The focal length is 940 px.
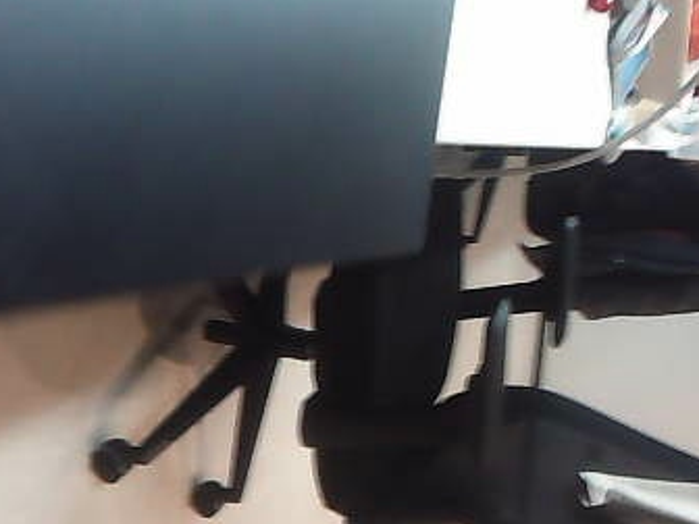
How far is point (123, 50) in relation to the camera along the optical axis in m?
0.14

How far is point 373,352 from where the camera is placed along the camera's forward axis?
1425mm

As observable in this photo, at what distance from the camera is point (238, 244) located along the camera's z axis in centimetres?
18.1

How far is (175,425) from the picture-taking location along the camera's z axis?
1.49 metres

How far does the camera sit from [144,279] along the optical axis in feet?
0.49

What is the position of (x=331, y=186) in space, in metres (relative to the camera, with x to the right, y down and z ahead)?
(-0.004, -0.018, 0.224)

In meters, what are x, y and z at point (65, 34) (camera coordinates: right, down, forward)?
(-0.040, -0.032, 0.130)

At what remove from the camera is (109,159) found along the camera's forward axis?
0.14m

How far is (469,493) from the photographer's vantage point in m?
1.42

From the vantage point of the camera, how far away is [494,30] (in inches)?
17.82

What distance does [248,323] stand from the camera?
166.5cm

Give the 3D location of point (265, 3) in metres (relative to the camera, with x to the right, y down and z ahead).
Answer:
(-0.017, -0.052, 0.187)
